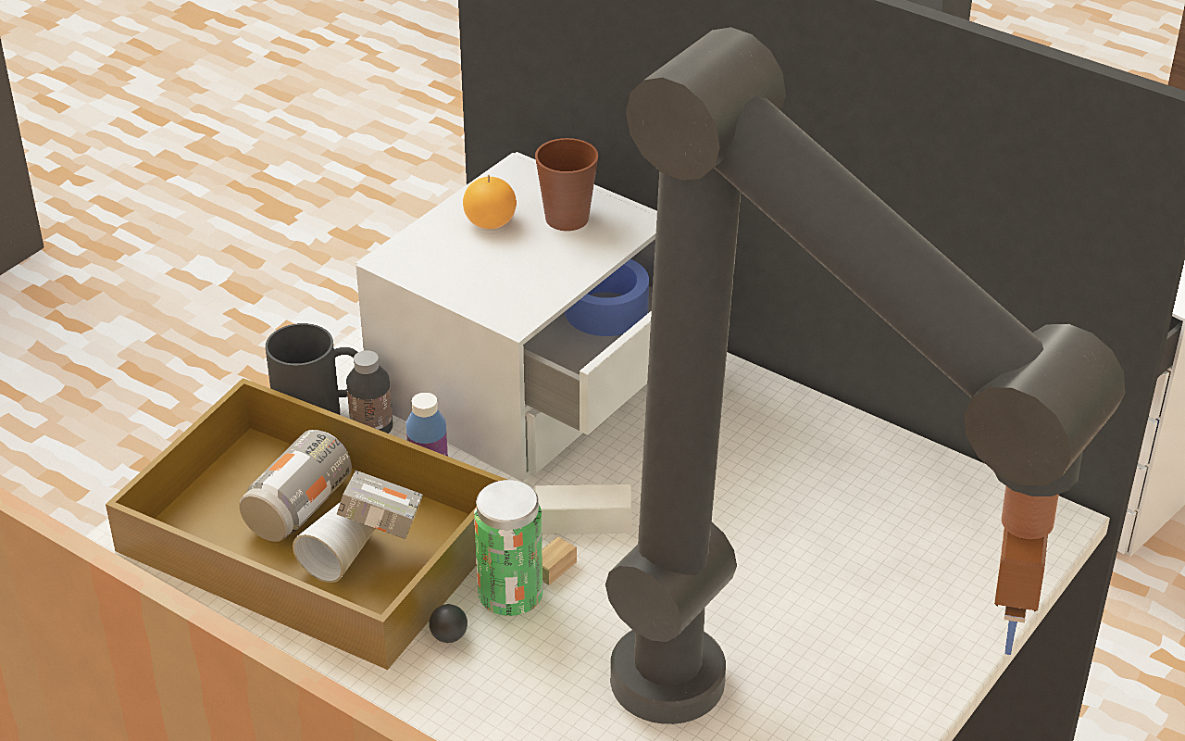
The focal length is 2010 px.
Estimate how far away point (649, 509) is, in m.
2.00
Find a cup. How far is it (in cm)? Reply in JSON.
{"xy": [567, 182], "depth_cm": 242.2}
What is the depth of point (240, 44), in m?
5.08
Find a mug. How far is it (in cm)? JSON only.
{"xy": [305, 365], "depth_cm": 243.8}
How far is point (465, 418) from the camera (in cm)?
244.7
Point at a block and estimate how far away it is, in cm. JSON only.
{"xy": [585, 508], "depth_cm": 234.6}
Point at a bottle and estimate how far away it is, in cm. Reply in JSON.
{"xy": [369, 393], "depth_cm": 245.5}
